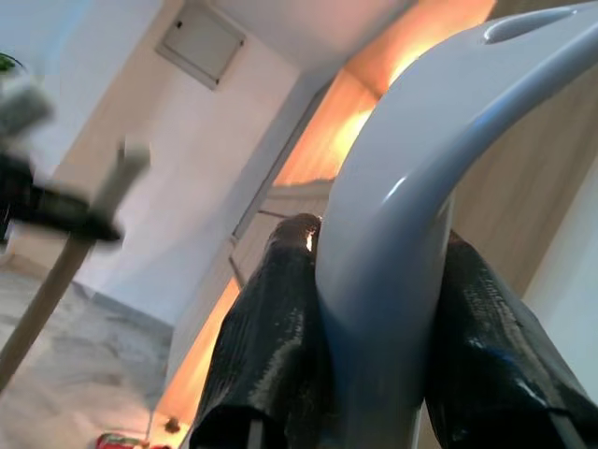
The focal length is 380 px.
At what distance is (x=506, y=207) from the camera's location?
2.858 ft

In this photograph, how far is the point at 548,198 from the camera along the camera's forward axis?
87.4cm

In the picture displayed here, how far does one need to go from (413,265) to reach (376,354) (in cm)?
1.7

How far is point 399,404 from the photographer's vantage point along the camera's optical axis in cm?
6.5

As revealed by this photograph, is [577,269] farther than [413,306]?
Yes

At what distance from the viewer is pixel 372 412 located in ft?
0.212

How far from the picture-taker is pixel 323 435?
0.067 meters

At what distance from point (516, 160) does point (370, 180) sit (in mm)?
946

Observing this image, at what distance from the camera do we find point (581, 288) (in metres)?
0.787

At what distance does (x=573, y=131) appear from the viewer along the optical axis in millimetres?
875

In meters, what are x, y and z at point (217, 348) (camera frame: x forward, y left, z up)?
(0.059, 0.013, -0.020)

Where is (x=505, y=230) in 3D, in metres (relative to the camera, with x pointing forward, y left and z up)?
(0.878, -0.487, -0.024)

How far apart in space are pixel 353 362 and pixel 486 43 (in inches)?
2.31

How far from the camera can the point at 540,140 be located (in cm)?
86.3

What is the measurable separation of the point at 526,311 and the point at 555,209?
996mm

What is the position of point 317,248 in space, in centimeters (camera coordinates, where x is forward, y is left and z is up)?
(7.0, -0.3, -0.5)

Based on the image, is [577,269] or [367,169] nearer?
[367,169]

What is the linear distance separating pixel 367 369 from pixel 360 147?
0.037 m

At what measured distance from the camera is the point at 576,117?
87.6 centimetres

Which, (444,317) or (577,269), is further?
(577,269)
